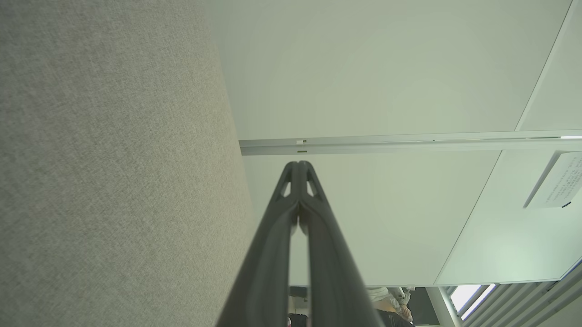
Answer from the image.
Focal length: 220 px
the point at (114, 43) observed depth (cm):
16
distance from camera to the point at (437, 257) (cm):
116
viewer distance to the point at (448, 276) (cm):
125
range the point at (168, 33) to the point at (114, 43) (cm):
8
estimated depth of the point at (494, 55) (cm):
63
